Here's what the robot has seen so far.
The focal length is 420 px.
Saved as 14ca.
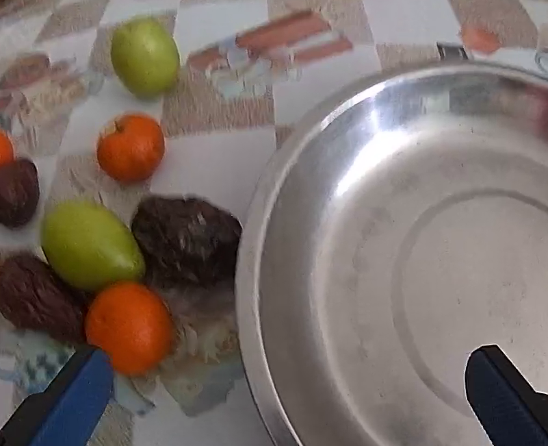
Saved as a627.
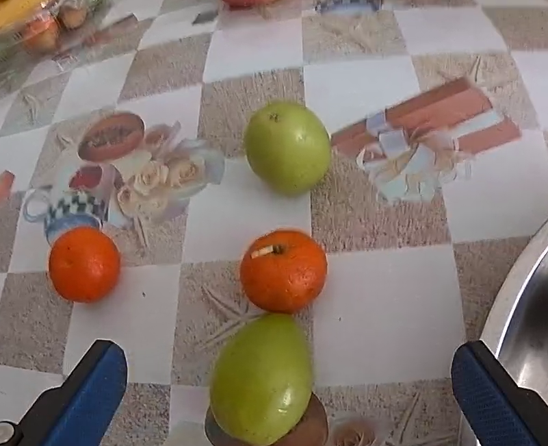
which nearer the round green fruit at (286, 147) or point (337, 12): The round green fruit at (286, 147)
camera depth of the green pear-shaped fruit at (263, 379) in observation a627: 14.2 centimetres
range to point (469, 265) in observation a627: 17.7 centimetres
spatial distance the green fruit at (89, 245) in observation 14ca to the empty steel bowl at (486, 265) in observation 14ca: 17.5 centimetres
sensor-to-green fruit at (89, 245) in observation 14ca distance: 16.4 centimetres
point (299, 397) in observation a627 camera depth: 14.3 centimetres
